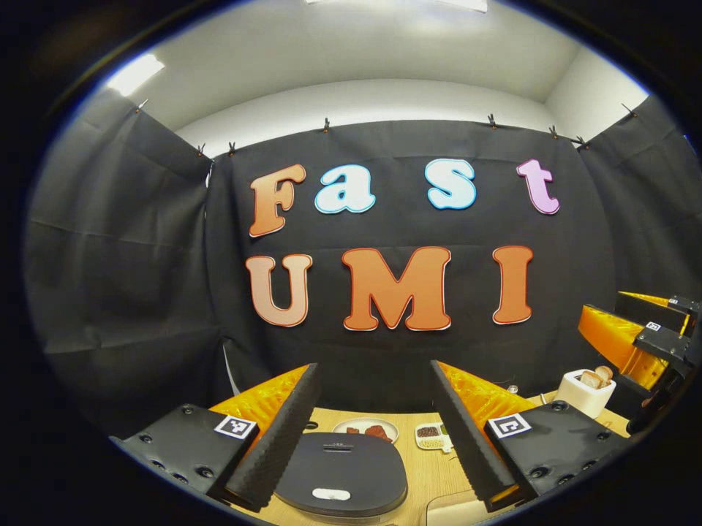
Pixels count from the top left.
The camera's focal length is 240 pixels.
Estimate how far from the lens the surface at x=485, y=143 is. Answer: 0.734 m
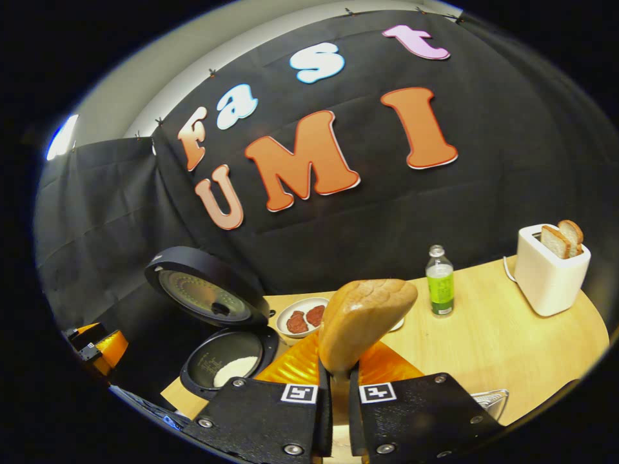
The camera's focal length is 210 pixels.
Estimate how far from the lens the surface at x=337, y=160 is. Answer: 0.618 m
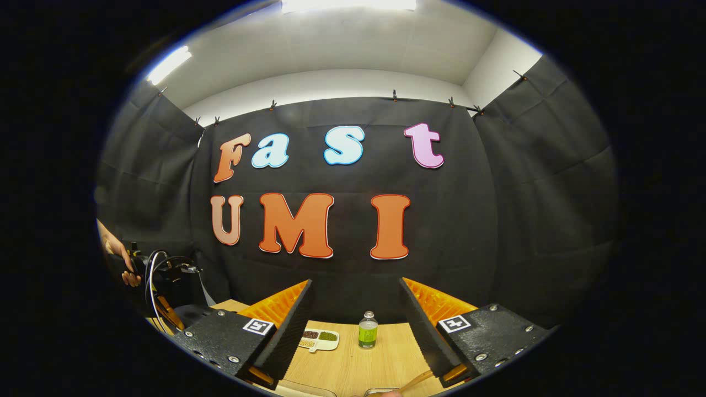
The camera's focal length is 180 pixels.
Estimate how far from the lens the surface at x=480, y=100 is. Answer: 1.456 m
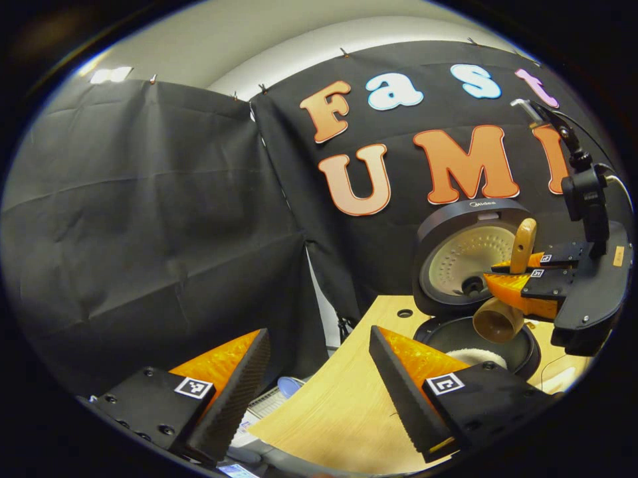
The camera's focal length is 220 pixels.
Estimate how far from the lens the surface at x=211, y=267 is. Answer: 0.633 m
